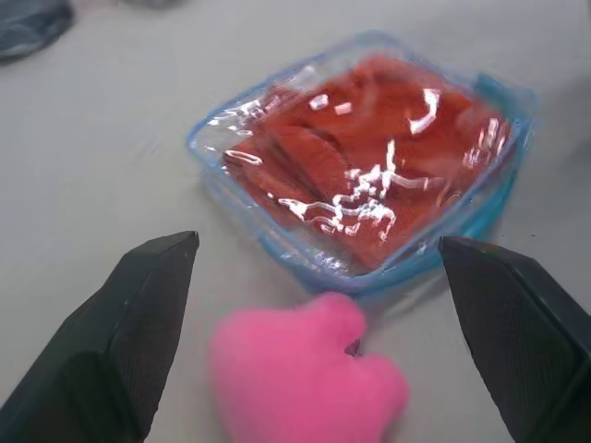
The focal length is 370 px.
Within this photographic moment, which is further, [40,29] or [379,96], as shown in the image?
[40,29]

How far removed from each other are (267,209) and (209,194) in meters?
0.064

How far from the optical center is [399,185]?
0.768ft

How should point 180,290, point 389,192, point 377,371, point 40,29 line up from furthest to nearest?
point 40,29, point 389,192, point 377,371, point 180,290

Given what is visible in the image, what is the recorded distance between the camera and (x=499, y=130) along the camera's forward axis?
248 mm

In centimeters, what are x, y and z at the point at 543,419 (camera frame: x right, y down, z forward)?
(4.4, 3.5, 6.3)

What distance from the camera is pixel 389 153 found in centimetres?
24.7

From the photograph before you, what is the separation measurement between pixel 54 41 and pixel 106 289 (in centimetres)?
57.0

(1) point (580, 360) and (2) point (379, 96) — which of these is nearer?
(1) point (580, 360)

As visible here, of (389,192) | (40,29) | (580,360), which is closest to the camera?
(580,360)

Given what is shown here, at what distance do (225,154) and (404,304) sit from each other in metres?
0.169

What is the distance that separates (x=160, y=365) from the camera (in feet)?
0.235

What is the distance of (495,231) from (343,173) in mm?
103

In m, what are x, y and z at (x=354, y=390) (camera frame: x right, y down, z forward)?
(0.026, 0.073, 0.157)

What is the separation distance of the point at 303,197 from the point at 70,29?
47.4 cm

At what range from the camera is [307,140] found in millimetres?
259

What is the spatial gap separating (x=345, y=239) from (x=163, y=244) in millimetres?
147

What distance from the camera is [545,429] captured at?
0.063 metres

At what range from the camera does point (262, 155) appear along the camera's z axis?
0.268 m

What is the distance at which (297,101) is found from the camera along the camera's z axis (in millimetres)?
288

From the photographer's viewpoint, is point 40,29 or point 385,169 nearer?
point 385,169

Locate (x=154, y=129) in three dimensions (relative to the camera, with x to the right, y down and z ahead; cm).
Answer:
(-13.4, -8.9, 34.5)

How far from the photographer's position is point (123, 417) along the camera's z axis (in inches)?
2.43
